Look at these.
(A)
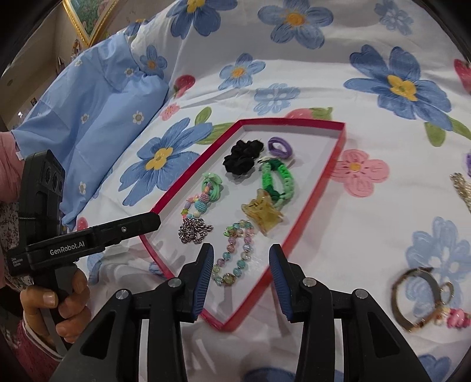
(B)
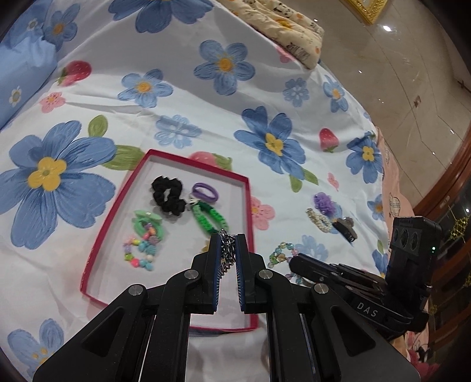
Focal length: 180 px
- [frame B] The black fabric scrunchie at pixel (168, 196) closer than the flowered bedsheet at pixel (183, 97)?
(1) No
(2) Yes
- 2
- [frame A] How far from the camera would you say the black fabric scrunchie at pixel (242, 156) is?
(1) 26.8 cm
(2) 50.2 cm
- 1
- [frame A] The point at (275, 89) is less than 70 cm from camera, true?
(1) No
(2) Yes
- 2
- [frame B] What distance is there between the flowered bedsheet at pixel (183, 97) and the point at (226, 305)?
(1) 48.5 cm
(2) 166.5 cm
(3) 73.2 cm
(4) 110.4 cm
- 1
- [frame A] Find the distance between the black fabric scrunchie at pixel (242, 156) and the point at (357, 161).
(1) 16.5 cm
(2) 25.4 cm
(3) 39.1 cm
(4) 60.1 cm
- 1
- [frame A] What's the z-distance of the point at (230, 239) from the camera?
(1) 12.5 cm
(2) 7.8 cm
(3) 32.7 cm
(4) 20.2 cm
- 4
